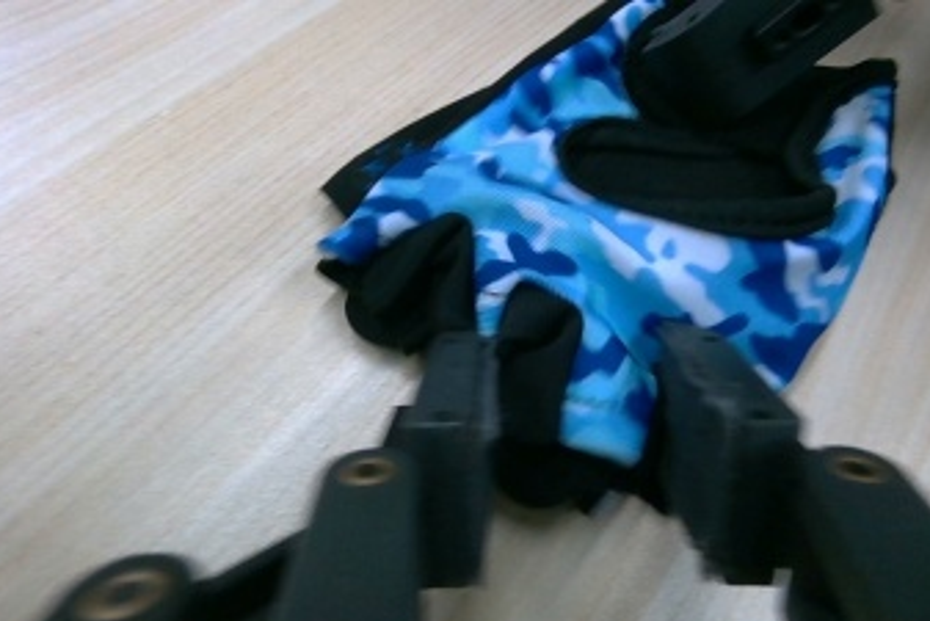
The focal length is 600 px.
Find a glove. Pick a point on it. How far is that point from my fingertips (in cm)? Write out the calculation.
Where the fingertips would meet: pixel (578, 371), depth ≈ 11.4 cm
Glove: pixel (561, 224), depth ≈ 10.9 cm
Forward = object depth − fingertip depth = 10.9 − 11.4 = -0.5 cm
Right of the fingertips ≈ -0.3 cm
Down from the fingertips ≈ -2.7 cm
Distance = √(forward² + right² + down²) = √((-0.5)² + (-0.3)² + (-2.7)²) = 2.8 cm
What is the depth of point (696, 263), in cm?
11.2
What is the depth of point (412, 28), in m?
0.15
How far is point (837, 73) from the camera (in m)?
0.14
